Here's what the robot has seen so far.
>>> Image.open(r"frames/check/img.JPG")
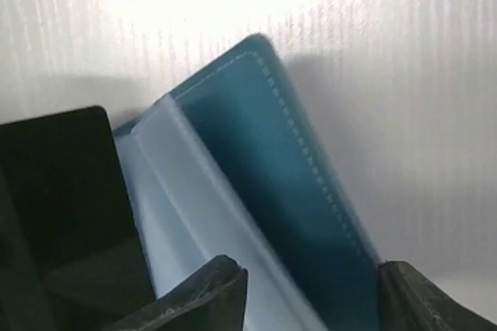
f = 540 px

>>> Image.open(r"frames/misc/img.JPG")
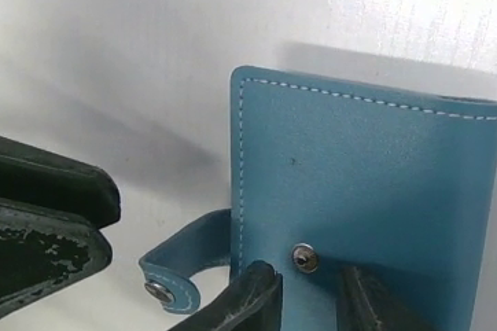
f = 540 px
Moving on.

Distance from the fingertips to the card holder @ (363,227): 2.0 cm.
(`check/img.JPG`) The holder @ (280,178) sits 3.1 cm from the gripper's fingertips.
